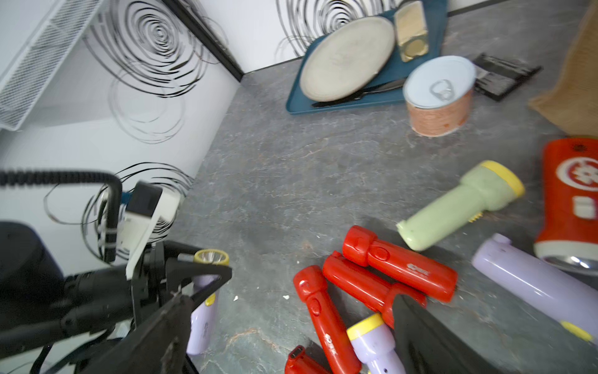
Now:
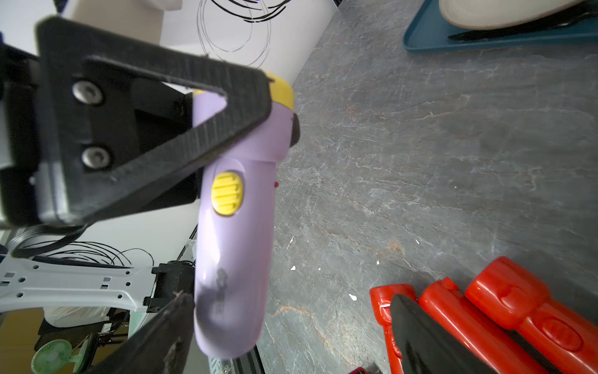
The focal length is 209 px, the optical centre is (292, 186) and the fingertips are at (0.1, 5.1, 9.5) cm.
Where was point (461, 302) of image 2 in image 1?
[343, 262]
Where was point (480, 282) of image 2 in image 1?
[346, 243]
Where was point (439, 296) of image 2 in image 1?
[332, 263]
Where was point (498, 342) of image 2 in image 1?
[361, 274]
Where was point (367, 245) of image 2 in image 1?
[289, 253]
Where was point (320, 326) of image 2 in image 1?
[266, 335]
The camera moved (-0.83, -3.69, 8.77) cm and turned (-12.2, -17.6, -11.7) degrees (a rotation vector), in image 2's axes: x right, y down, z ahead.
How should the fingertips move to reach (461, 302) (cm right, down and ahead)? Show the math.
Same point in image 1: (343, 262)
Lens distortion: small
Without the rotation = (343, 262) rotated by (12.2, 17.6, 11.7) degrees = (399, 236)
Shift in y = 236 − 302 = -66 px
Pixels from centre = 236 − 186 = 50 px
Depth = (focal length × move down − pixels from centre × move ahead) ÷ shift = (209 × (-3.69) − 50 × 8.77) ÷ (-66) = (-771.21 − 438.5) ÷ (-66) = -1209.71 ÷ (-66) = 18.3 cm
Right of the camera ≈ 14.8 cm
Down from the camera ≈ 9.5 cm
From the fingertips = (right, down, depth) − fingertips = (14.8, 9.5, 18.3) − (0.1, 5.1, 9.5) = (14.7, 4.4, 8.8) cm
Between the fingers? no
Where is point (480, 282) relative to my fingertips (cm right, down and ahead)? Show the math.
Same point in image 1: (346, 243)
Lens distortion: small
Without the rotation = (346, 243) rotated by (12.2, 17.6, 11.7) degrees = (408, 219)
Shift in x = 408 − 480 = -72 px
Pixels from centre = 408 − 292 = 116 px
Depth = (focal length × move right − pixels from centre × move ahead) ÷ shift = (209 × (-0.83) − 116 × 8.77) ÷ (-72) = (-173.47 − 1017.32) ÷ (-72) = -1190.79 ÷ (-72) = 16.5 cm
Right of the camera ≈ 14.8 cm
Down from the camera ≈ 7.1 cm
From the fingertips = (right, down, depth) − fingertips = (14.8, 7.1, 16.5) − (0.1, 5.1, 9.5) = (14.7, 2.0, 7.0) cm
Between the fingers? no
